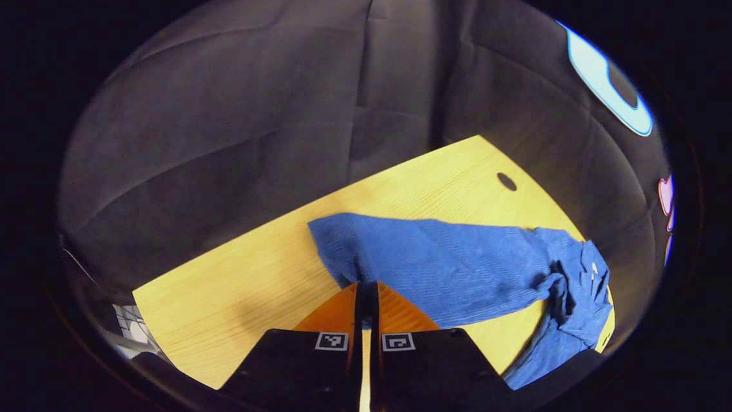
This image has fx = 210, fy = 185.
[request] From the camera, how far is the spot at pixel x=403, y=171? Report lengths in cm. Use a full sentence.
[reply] The spot at pixel x=403, y=171 is at a depth of 31.5cm.
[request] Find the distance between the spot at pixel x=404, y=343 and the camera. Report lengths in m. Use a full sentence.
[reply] The depth of the spot at pixel x=404, y=343 is 0.066m.
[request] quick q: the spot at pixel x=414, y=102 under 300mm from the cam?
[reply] no
